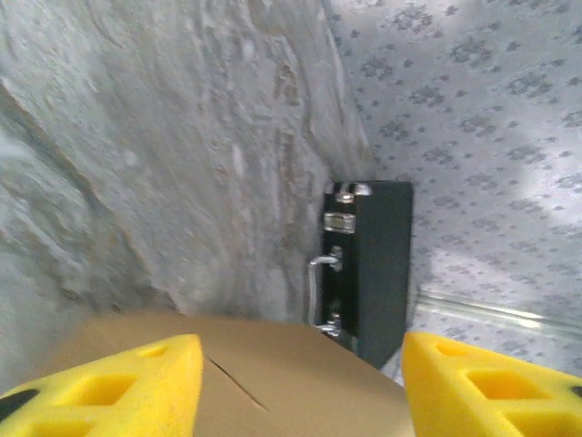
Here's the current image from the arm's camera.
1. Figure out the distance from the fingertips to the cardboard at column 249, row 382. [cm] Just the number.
13.5
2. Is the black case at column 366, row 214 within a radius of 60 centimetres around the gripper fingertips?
yes
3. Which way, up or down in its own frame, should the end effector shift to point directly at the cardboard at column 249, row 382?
down
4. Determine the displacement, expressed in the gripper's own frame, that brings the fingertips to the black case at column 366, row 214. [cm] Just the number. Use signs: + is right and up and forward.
[8.8, -12.4, 35.5]
